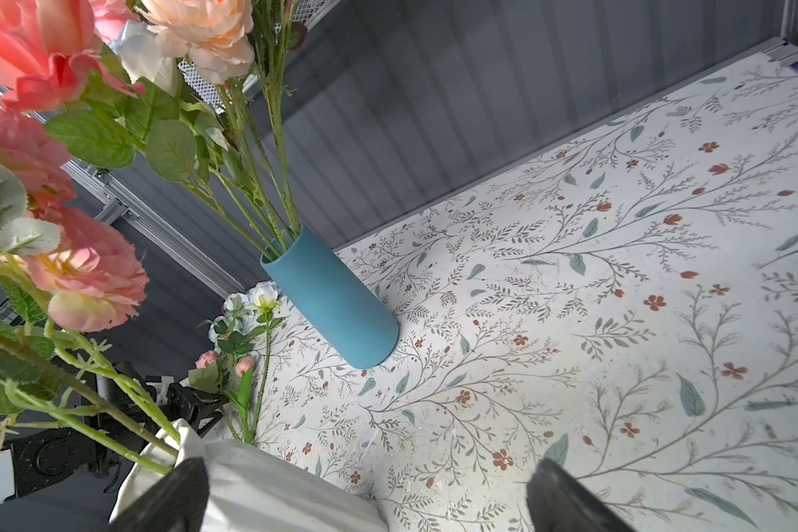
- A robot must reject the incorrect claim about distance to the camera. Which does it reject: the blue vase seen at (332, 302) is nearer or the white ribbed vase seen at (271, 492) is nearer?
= the blue vase is nearer
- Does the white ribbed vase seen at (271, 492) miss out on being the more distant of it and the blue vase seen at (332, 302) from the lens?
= yes
